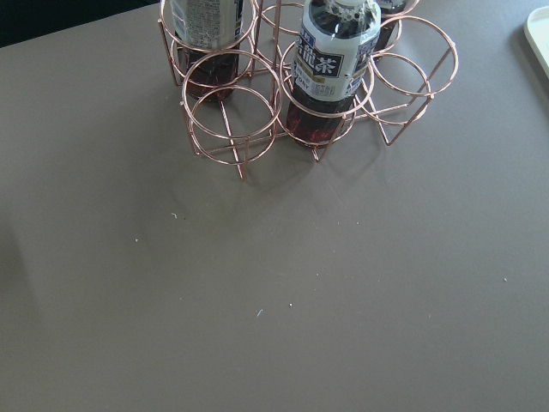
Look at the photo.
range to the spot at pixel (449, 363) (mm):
398
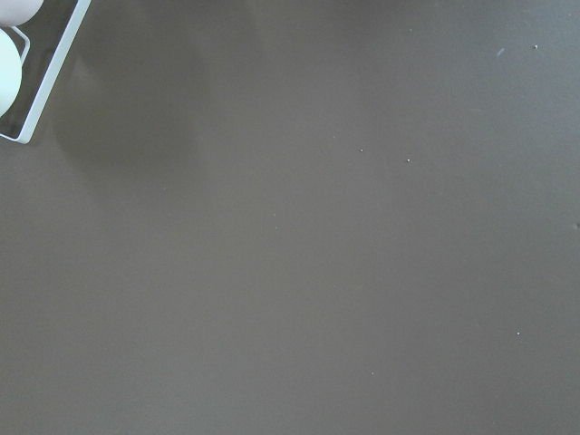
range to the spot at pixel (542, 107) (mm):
369
